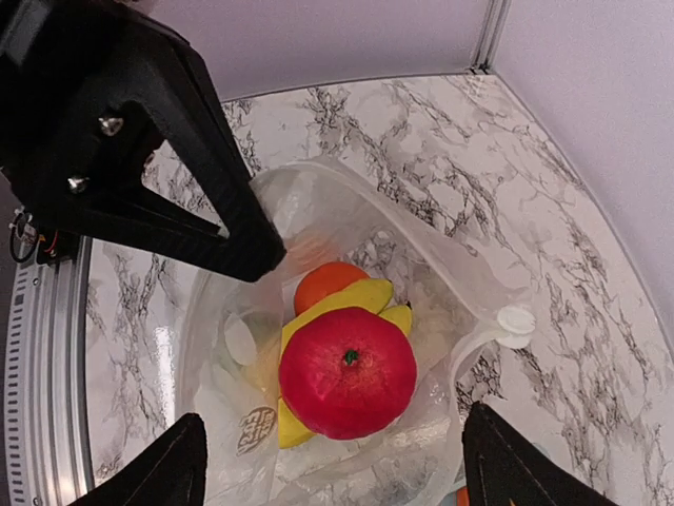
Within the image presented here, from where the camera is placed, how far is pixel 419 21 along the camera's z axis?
22.14 inches

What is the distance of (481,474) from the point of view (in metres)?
0.077

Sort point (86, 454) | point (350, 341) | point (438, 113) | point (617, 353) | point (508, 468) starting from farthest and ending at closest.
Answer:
point (438, 113), point (617, 353), point (86, 454), point (350, 341), point (508, 468)

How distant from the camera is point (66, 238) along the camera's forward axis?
39.3 cm

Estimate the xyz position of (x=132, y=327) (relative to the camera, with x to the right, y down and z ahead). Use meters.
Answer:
(-0.213, 0.083, 0.348)

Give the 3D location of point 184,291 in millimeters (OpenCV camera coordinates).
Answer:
(-156, 45, 371)

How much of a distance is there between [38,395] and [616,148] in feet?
2.700

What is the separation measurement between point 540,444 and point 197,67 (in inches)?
15.95

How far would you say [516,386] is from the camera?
1.047 feet

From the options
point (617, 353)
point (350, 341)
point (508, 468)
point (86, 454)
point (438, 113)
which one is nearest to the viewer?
point (508, 468)

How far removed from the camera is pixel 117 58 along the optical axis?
7.1 cm

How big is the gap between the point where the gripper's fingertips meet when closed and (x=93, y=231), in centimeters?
9.3

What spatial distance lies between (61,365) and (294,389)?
33.2cm

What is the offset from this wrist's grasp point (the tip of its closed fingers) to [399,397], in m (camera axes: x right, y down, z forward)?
(0.033, 0.020, 0.071)

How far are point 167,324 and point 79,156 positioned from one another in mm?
306

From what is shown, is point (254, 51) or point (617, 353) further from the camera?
point (254, 51)

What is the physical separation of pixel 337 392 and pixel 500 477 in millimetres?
96

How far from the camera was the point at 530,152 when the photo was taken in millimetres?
488

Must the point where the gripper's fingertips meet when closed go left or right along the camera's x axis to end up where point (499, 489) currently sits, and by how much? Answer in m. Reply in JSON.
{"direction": "right", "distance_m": 0.040}

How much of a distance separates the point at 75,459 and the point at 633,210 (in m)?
0.765

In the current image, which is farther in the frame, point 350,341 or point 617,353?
point 617,353

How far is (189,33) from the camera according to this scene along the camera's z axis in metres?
0.482

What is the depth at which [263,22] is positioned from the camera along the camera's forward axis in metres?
0.506

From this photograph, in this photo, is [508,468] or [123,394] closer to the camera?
[508,468]

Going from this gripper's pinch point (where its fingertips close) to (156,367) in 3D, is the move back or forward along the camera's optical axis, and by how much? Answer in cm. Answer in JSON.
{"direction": "forward", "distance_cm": 23.4}

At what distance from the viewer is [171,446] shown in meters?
0.072

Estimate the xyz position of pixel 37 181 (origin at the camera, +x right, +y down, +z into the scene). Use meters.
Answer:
(-0.086, -0.020, 0.082)
